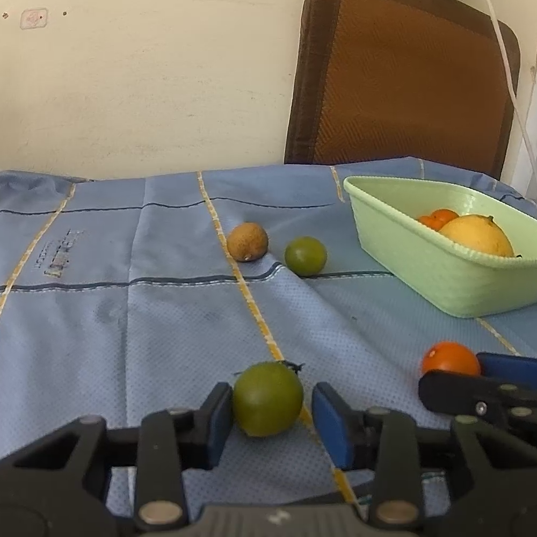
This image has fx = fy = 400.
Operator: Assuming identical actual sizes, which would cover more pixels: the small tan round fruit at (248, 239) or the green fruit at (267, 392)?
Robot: the green fruit
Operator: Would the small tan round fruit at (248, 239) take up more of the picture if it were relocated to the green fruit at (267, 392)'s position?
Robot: yes
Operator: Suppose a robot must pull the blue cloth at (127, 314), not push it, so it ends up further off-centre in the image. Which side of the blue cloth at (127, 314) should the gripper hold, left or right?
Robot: left
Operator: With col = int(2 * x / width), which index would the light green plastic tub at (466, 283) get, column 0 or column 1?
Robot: column 1
